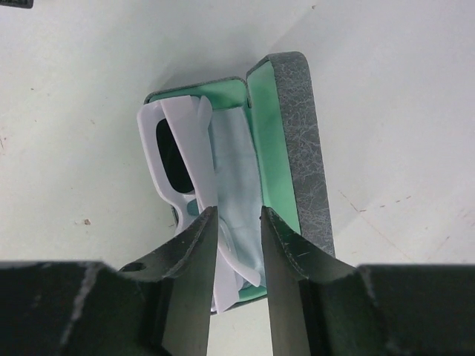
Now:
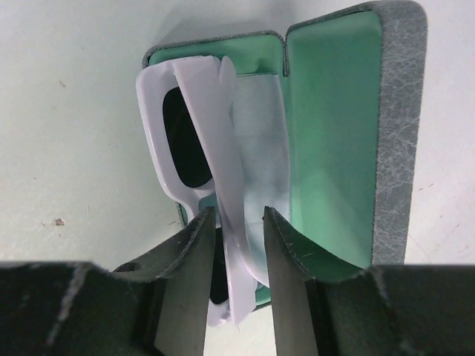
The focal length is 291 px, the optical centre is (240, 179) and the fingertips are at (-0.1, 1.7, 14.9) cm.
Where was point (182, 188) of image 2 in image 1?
[174, 194]
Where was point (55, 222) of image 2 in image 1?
[84, 222]
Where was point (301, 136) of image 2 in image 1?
[263, 151]
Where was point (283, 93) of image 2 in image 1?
[247, 121]
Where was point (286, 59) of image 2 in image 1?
[249, 96]
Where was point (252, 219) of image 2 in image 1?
[235, 222]
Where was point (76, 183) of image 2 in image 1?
[100, 192]
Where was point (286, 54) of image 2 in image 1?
[248, 92]
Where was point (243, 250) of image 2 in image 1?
[224, 250]
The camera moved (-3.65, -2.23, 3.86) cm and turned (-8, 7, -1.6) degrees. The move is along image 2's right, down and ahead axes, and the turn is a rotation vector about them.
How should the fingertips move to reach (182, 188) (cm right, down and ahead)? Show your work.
Same point in image 1: (174, 194)
Lens distortion: small
Without the rotation = (174, 194) rotated by (8, -7, 1.6) degrees = (135, 151)
Parallax in x = 135 - 182 = -47 px
Pixels from centre = 135 - 240 = -105 px
Depth = (focal length · move right - pixels from centre · move ahead) / parallax = (291 · (-3.65) - (-105) · 3.86) / (-47) = (-1062.15 - (-405.3)) / (-47) = -656.85 / (-47) = 14.0 cm
Right of the camera = (x - centre x) · depth / focal length = (182 - 240) · 14.0 / 291 = -2.8 cm
Down from the camera = (y - centre y) · depth / focal length = (188 - 179) · 14.0 / 291 = 0.4 cm
From the fingertips = (right, down, depth) - fingertips = (-2.8, 0.4, 14.0) - (-0.1, 1.7, 14.9) = (-2.7, -1.3, -0.9) cm
If I closed now, would that point be between the fingertips? maybe
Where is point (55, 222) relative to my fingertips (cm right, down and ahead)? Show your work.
Same point in image 1: (84, 222)
Lens distortion: small
Without the rotation = (84, 222) rotated by (8, -7, 1.6) degrees = (36, 178)
Parallax in y = 178 - 222 = -44 px
Pixels from centre = 178 - 179 = -1 px
Depth = (focal length · move down - pixels from centre · move ahead) / parallax = (291 · (-2.23) - (-1) · 3.86) / (-44) = (-648.93 - (-3.86)) / (-44) = -645.07 / (-44) = 14.7 cm
Right of the camera ≈ -9.5 cm
Down from the camera ≈ 2.2 cm
From the fingertips = (right, down, depth) - fingertips = (-9.5, 2.2, 14.7) - (-0.1, 1.7, 14.9) = (-9.4, 0.5, -0.2) cm
If I closed now, would that point be between the fingertips? no
